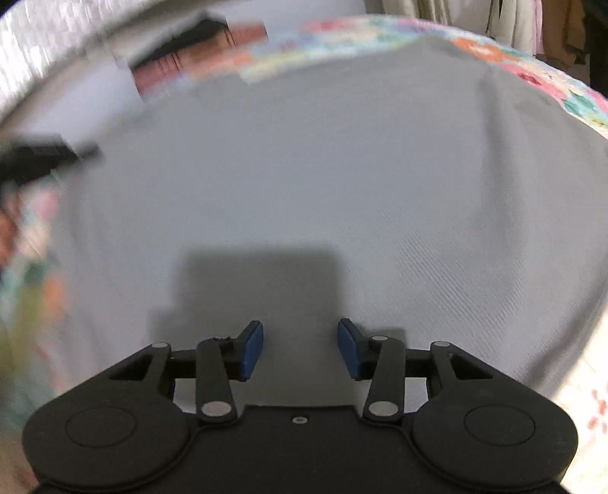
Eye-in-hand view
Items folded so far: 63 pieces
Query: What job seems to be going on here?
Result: The gripper seems to be handling or folding a piece of grey cloth.
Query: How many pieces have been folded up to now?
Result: 63 pieces
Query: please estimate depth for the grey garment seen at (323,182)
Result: 9 in
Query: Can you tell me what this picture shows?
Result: A black gripper with two blue-tipped fingers is held over a grey piece of fabric spread on a colourful floral cloth.
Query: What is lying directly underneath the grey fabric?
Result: A floral-patterned cloth
